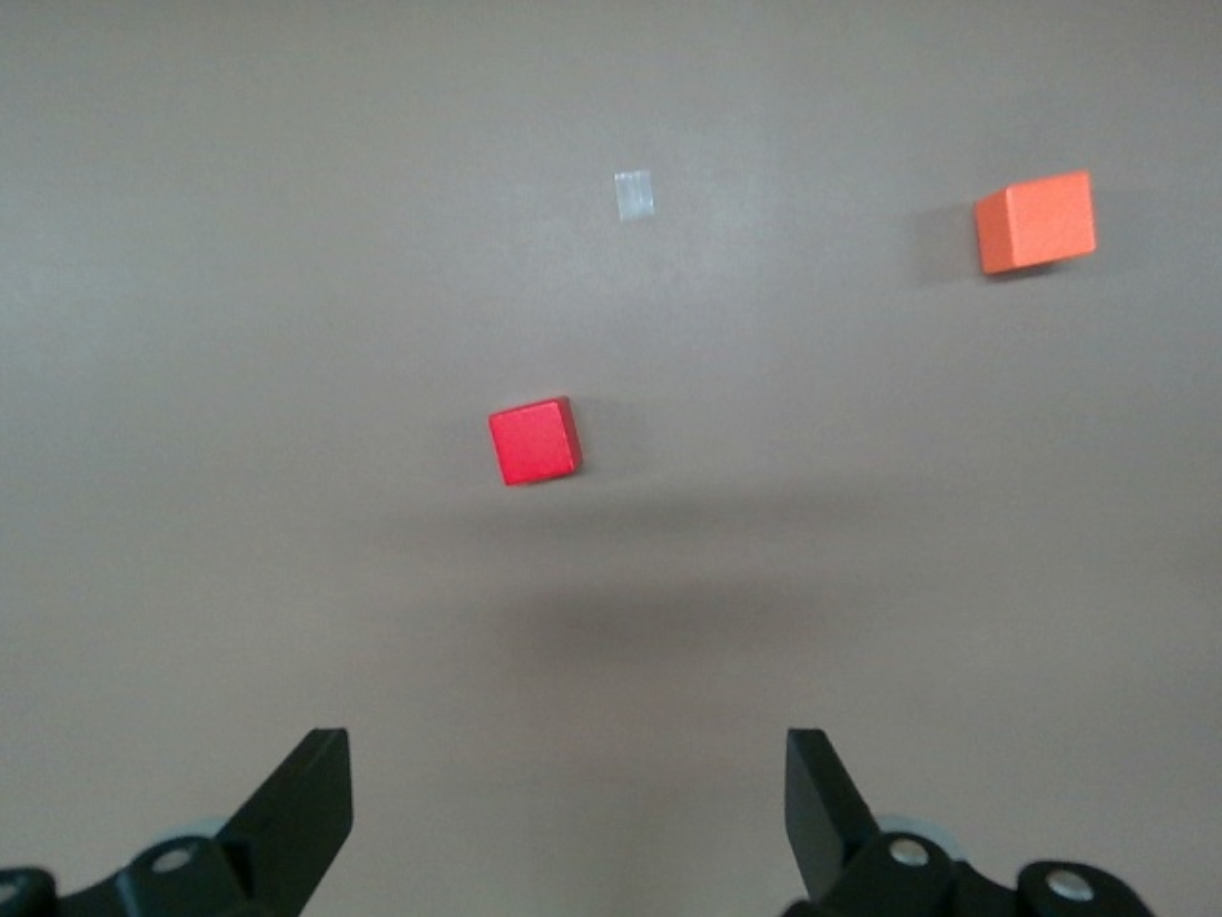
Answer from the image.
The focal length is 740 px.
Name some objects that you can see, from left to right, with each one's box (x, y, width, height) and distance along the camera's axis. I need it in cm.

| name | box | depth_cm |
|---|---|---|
| red cube | [489, 397, 93, 88] | 48.4 |
| clear tape piece | [615, 170, 40, 52] | 50.3 |
| orange block | [976, 170, 120, 105] | 45.6 |

